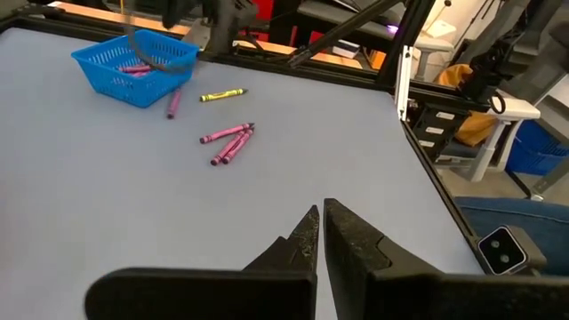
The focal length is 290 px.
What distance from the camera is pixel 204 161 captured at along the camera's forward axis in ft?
1.221

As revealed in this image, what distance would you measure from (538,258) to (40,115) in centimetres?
60.6

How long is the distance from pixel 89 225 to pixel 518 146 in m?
2.130

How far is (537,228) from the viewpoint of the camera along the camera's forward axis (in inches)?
20.58

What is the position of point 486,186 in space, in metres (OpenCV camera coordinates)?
(1.112, 0.129, 1.588)

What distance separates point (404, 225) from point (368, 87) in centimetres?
36.9

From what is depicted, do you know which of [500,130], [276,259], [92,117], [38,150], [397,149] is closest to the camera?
[276,259]

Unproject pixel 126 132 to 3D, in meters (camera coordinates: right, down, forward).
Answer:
(-0.214, -0.041, 0.382)

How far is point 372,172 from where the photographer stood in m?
0.430

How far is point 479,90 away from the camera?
0.669 meters

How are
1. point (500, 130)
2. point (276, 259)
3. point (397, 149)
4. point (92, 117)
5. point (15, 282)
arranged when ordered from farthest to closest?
1. point (500, 130)
2. point (397, 149)
3. point (92, 117)
4. point (15, 282)
5. point (276, 259)

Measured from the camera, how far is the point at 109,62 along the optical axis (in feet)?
1.464

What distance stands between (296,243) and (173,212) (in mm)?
268

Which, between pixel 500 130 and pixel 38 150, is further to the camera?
pixel 500 130

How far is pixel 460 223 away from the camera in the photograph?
0.388m

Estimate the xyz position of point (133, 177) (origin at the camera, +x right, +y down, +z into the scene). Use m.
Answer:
(-0.176, 0.017, 0.329)

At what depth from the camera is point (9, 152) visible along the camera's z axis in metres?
0.317

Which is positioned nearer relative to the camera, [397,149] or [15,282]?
[15,282]

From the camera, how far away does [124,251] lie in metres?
0.264

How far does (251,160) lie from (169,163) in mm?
104

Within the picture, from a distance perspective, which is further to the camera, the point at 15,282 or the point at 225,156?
the point at 225,156

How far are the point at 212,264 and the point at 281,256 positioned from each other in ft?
0.767

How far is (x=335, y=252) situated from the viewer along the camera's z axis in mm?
81
